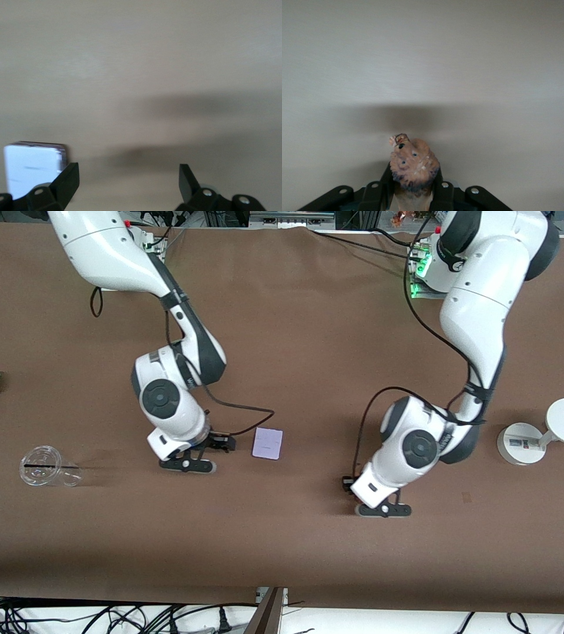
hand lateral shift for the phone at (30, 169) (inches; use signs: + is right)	-5
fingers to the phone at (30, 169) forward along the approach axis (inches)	2
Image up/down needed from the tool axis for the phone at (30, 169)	down
